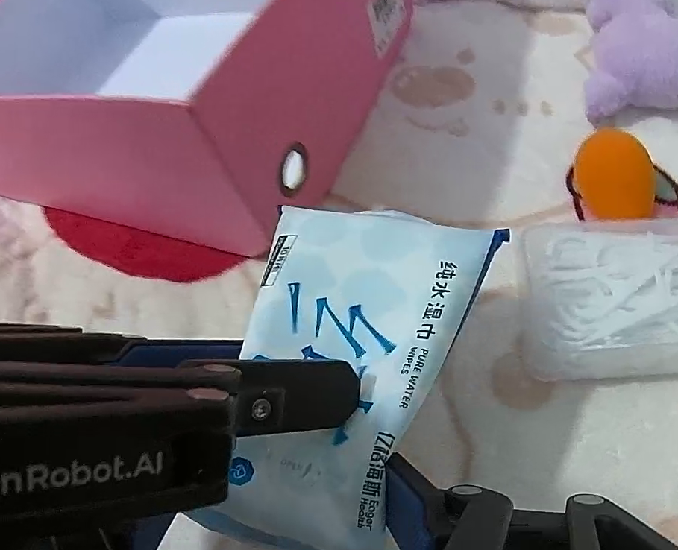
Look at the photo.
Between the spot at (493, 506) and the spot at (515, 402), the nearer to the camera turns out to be the spot at (493, 506).
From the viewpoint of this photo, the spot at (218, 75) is 17.9 cm away.
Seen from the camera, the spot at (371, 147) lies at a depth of 29.6 cm.
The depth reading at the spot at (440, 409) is 20.7 cm.
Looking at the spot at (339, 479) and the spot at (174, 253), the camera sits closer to the spot at (339, 479).
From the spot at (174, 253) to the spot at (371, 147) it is 11.9 cm.
